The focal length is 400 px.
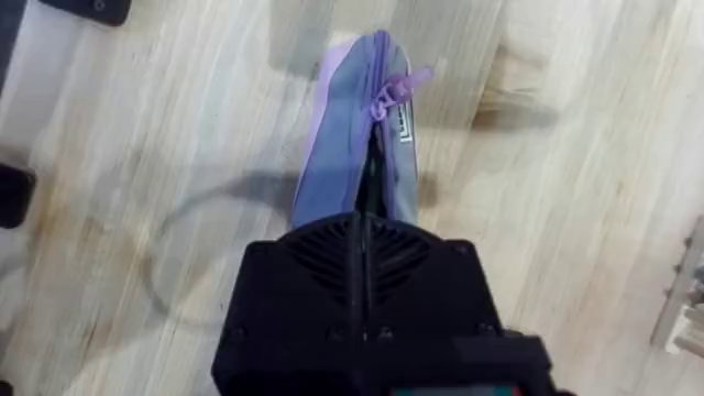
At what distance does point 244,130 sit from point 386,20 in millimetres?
147

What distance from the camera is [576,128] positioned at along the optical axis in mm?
349

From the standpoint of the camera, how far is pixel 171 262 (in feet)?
1.075

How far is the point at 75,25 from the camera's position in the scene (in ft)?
1.016

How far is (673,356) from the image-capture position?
37.0 centimetres

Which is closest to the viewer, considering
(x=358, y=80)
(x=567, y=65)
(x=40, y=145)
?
(x=358, y=80)

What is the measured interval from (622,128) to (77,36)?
0.455 metres

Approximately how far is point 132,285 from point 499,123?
13.09 inches

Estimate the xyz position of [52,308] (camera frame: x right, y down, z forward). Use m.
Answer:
(-0.244, 0.094, 0.322)

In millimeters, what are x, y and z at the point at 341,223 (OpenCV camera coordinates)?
(-7, 14, 175)

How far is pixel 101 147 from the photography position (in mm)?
317

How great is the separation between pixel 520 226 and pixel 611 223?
3.28 inches

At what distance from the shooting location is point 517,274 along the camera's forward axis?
1.157 feet

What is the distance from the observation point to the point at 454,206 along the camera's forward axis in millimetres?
344

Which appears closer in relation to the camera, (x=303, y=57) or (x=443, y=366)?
(x=443, y=366)

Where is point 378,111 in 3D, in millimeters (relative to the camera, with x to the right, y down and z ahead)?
(13, -47, 236)

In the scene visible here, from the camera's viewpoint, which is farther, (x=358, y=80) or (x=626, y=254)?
(x=626, y=254)

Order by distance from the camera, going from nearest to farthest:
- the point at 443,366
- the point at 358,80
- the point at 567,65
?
1. the point at 443,366
2. the point at 358,80
3. the point at 567,65

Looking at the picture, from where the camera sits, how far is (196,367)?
13.19 inches

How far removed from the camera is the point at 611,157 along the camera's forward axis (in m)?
0.353

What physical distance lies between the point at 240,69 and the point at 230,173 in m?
0.083

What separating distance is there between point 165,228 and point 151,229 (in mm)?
11

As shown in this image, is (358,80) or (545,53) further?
(545,53)
